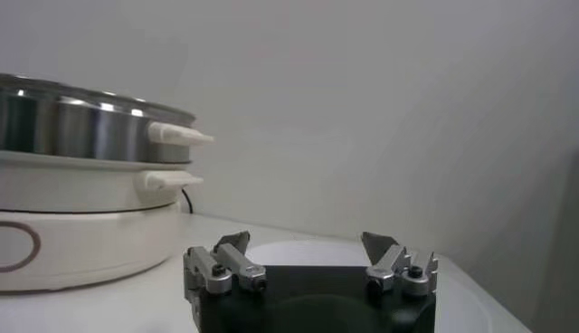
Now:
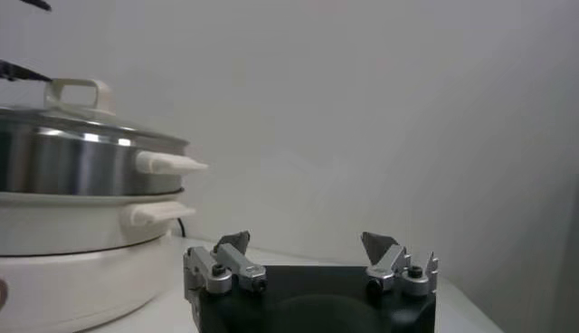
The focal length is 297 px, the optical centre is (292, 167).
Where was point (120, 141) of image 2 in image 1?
[133, 111]
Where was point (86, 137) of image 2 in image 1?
[103, 106]
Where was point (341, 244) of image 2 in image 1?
[342, 220]
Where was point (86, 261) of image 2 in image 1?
[105, 220]
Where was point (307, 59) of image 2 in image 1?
[309, 39]
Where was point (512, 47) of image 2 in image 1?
[512, 25]
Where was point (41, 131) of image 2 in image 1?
[62, 100]
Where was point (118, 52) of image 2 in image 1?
[125, 35]
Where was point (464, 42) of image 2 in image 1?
[464, 21]
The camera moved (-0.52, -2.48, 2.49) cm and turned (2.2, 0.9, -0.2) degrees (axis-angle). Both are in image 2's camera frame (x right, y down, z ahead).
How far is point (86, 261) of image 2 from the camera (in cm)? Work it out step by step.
In image 1: (105, 220)
Lens distortion: small
Without the rotation = (105, 220) rotated by (-2.2, -0.9, 0.2) degrees = (97, 232)
Shift in y = 232 - 261 = -29 px
Pixels from centre = 232 - 167 = 65 px
Depth = (focal length · move down - pixels from centre · move ahead) / shift = (297 · (-2.48) - 65 · 2.49) / (-29) = (-736.56 - 161.85) / (-29) = -898.41 / (-29) = 31.0 cm
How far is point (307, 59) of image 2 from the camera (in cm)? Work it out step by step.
In image 1: (309, 39)
Lens distortion: small
Without the rotation = (309, 39) rotated by (-2.2, -0.9, 0.2) degrees = (305, 52)
Shift in y = 52 - 59 = -7 px, too small to triangulate
Depth by eye ≈ 68.2 cm
